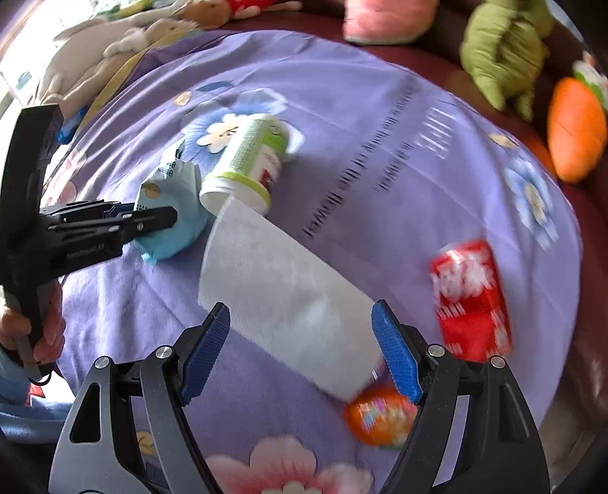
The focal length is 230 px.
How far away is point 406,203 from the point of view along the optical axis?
19.6 centimetres

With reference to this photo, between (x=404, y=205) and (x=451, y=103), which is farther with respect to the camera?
(x=451, y=103)

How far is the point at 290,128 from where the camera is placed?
0.753ft

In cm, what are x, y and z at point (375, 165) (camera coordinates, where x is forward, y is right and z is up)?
(20.9, 7.1, 7.7)

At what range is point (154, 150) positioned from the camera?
0.24m

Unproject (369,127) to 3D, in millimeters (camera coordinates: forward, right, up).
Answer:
(229, 77, 132)

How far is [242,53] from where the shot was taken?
0.978 feet

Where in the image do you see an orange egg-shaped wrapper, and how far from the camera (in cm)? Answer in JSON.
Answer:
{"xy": [380, 418], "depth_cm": 12.4}

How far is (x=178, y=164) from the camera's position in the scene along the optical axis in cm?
17.0

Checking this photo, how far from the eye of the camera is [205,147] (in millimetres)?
226

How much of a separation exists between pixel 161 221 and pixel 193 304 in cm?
7.2

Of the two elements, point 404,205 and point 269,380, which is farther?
point 404,205

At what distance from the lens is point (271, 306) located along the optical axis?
0.14 metres

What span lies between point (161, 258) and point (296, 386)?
0.15 m

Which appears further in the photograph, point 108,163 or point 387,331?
point 108,163

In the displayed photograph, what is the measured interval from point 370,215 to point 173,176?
171mm

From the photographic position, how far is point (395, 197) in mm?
198

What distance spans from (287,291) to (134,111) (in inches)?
15.39
